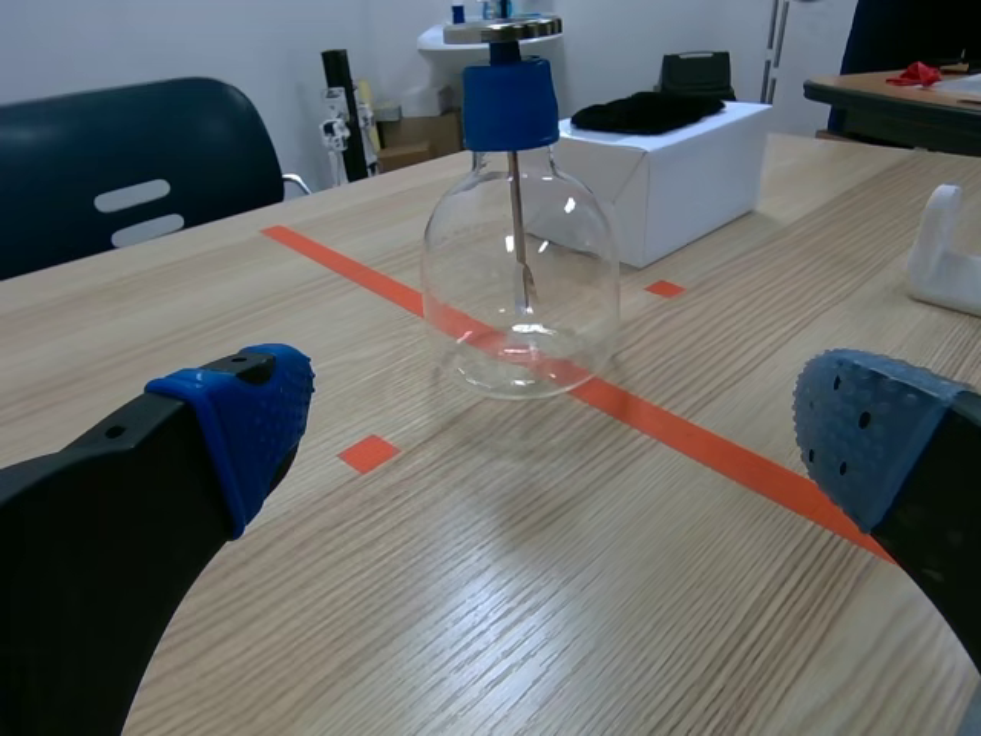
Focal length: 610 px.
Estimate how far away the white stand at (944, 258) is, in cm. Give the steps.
Physical size: about 6.5 cm
Endpoints: (944, 186), (944, 305)
Size in the image = 305 - 186 = 119 px
Distance = focal length * physical size / size in the image = 610 * 6.5 / 119 = 33.3 cm
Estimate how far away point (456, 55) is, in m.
2.235
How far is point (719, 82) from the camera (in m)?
2.301
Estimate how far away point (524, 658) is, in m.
0.176
